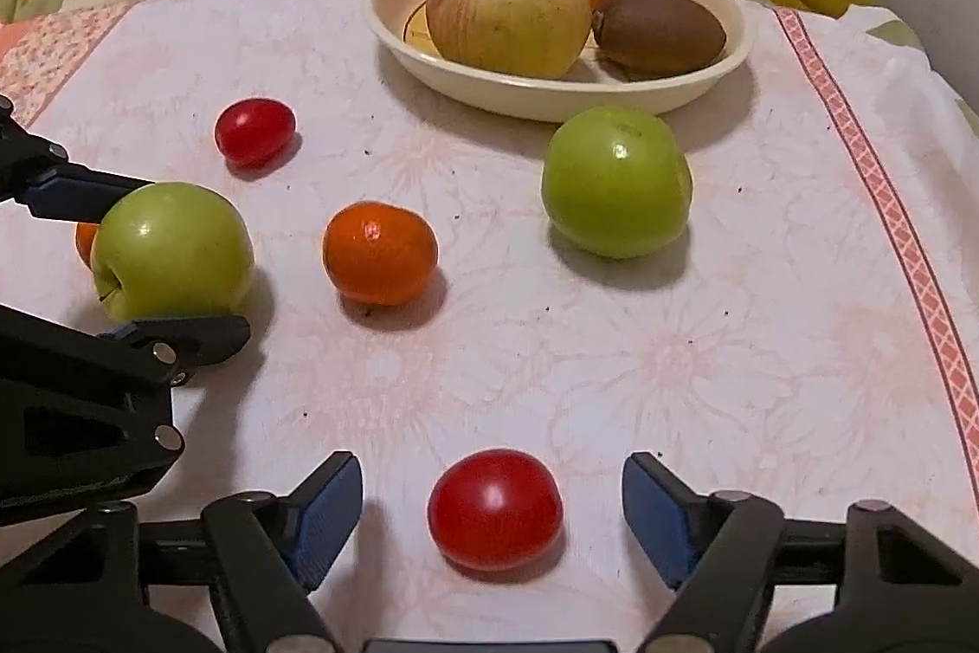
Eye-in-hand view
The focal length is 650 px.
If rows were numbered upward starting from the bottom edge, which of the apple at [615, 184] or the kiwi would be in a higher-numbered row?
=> the kiwi
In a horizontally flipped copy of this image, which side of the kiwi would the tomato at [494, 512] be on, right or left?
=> right
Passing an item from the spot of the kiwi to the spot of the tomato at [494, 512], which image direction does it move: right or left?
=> left
